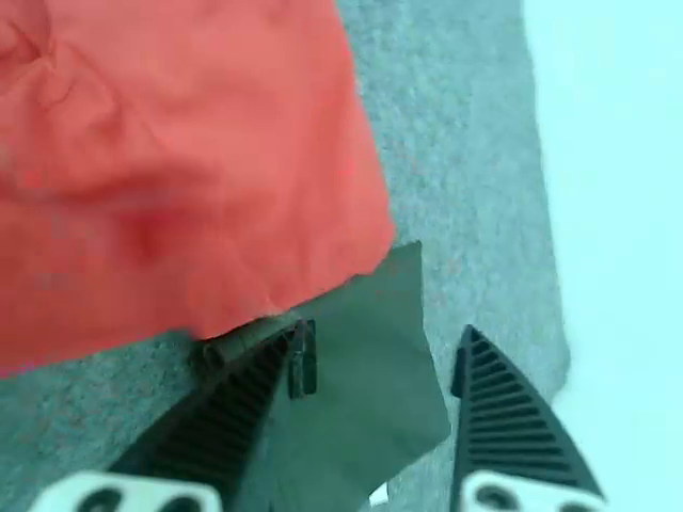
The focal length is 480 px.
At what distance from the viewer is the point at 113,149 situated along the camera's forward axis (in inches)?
7.34

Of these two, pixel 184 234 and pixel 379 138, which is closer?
pixel 184 234

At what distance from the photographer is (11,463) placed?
0.178 m

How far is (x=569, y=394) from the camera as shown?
25.12 inches

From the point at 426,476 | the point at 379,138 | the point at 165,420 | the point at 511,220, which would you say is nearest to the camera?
the point at 165,420

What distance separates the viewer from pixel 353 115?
0.261 m

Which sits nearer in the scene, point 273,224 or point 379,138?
point 273,224

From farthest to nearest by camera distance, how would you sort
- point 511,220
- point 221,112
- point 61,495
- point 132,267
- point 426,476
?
point 511,220 > point 426,476 > point 221,112 > point 132,267 > point 61,495

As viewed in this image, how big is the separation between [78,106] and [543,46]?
396mm

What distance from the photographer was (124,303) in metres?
0.193

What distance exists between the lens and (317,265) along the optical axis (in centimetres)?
24.1

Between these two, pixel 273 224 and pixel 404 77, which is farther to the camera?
pixel 404 77

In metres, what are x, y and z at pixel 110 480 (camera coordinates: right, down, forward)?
(-0.035, 0.033, 0.071)

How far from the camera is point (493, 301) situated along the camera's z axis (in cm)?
45.9

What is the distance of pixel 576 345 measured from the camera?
595 mm

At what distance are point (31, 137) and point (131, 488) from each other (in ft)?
0.492

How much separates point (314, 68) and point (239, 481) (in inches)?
8.44

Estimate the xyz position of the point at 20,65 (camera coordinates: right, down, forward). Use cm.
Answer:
(-11.5, -6.6, 16.6)

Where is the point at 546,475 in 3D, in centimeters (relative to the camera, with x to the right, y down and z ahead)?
(3.2, 3.6, 7.9)

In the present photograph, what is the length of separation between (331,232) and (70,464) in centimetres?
15.0

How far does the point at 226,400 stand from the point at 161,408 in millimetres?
145

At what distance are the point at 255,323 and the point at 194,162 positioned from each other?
77mm

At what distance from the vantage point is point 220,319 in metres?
0.211
